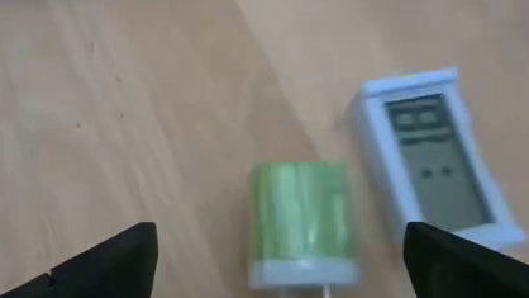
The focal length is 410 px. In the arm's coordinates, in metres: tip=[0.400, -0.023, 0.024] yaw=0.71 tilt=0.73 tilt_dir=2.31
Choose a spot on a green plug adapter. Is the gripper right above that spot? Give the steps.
Green plug adapter: pixel (301, 226)
Where the gripper would land: (279, 238)
Gap right in the image ≈ 0.007 m
Gap up in the image ≈ 0.003 m
Image right, in the arm's axes = (cos(yaw), sin(yaw)) = (cos(0.71), sin(0.71)) = (0.758, 0.652)
Image up, in the arm's axes = (-sin(yaw), cos(yaw)) = (-0.652, 0.758)
Move = gap right × image right + gap up × image up = 0.007 × (0.758, 0.652) + 0.003 × (-0.652, 0.758) = (0.003, 0.007) m
New position = tip + move = (0.400, -0.023) + (0.003, 0.007) = (0.403, -0.016) m
Distance to move = √(0.003² + 0.007²) = 0.008 m
Lined up (within 0.02 m)? 0.008 < 0.02, so yes
